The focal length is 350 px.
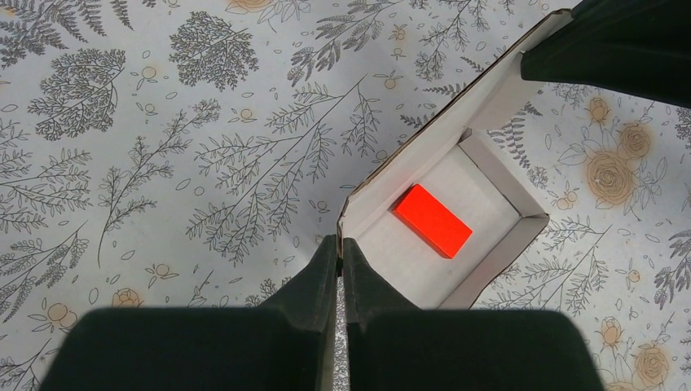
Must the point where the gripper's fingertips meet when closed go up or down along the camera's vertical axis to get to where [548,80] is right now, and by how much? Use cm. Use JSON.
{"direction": "up", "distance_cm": 7.4}

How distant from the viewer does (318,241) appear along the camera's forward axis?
9.39 inches

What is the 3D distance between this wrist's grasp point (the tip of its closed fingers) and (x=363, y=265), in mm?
42

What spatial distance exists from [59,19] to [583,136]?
1.293 feet

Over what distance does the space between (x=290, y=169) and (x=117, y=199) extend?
11.3 cm

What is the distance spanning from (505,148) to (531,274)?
0.314 ft

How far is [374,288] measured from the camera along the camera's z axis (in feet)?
0.30

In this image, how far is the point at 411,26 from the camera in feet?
0.89

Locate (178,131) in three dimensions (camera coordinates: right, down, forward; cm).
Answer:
(-11.5, -4.6, 23.7)

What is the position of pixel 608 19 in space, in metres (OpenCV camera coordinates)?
(0.095, -0.065, 0.126)

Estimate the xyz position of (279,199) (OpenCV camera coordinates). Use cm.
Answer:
(-4.6, 0.1, 23.9)

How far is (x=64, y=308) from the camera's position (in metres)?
0.21

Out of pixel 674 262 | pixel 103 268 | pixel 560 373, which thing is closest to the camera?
pixel 560 373

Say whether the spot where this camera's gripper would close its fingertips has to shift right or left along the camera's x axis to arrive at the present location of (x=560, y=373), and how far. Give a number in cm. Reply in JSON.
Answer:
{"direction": "right", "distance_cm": 2.1}

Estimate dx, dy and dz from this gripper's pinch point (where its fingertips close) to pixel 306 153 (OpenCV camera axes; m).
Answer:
(-0.026, -0.051, 0.097)

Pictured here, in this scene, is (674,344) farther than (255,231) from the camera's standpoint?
Yes

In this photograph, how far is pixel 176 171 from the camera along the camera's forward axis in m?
0.23

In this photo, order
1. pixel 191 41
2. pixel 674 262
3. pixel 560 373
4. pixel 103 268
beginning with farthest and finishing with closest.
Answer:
pixel 674 262 > pixel 191 41 > pixel 103 268 > pixel 560 373

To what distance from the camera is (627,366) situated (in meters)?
0.25

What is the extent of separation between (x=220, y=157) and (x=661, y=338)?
1.144 ft

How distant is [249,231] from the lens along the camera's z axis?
0.23m

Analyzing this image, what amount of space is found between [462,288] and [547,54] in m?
0.16

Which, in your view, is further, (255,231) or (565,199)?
(565,199)

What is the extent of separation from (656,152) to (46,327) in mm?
456

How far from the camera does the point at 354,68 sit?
0.854ft

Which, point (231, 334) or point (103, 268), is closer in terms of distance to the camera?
point (231, 334)

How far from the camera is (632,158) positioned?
11.01 inches
